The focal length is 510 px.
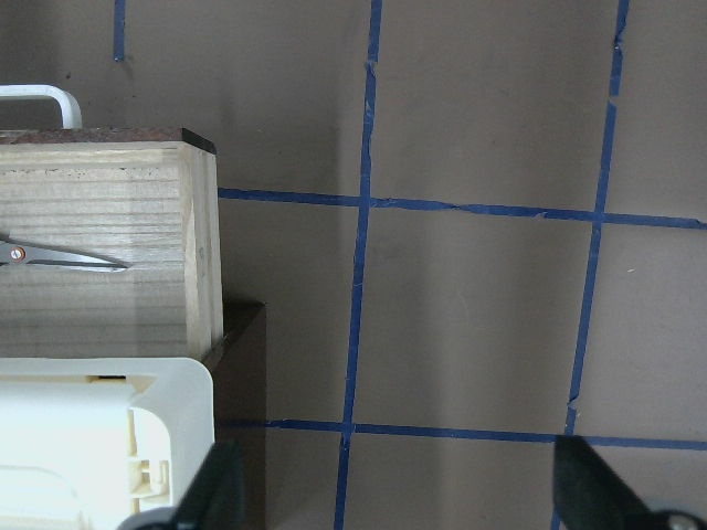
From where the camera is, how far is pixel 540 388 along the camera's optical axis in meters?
0.545

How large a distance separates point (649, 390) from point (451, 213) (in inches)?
11.30

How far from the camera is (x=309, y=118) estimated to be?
503 millimetres

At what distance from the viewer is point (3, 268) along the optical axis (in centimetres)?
39.9

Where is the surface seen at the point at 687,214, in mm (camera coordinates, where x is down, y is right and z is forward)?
(-51, 337, 521)

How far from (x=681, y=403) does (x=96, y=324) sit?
58.1cm

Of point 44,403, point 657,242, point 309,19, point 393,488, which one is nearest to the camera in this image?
point 44,403

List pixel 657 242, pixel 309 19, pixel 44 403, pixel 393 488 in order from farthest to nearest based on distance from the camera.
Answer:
1. pixel 393 488
2. pixel 657 242
3. pixel 309 19
4. pixel 44 403

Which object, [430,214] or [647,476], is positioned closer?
[430,214]

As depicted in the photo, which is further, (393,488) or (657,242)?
(393,488)

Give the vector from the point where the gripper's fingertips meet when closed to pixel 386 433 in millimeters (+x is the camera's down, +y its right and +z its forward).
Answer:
(123, 21, 390)

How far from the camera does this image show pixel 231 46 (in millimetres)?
492

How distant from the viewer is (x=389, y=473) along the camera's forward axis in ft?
1.826

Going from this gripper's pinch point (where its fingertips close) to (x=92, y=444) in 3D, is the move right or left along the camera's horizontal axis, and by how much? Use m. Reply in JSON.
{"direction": "left", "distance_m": 0.144}

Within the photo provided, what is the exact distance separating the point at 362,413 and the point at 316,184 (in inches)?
9.64

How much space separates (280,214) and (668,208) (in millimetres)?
393

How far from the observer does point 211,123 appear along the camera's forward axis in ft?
1.648

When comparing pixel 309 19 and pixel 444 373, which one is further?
pixel 444 373

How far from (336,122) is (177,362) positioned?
11.47 inches

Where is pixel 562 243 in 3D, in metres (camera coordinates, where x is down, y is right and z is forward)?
(-0.022, 0.211, 0.523)

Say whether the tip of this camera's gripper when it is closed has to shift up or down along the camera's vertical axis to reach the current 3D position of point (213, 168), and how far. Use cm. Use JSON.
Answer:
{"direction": "up", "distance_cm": 12.5}

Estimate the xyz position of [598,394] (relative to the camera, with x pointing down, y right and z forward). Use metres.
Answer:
(0.138, 0.258, 0.547)

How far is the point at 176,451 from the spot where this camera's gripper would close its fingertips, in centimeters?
14.7

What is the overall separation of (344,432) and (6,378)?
0.343 metres

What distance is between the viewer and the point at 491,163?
0.511m

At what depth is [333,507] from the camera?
561 mm

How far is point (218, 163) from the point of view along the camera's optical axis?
1.668 ft
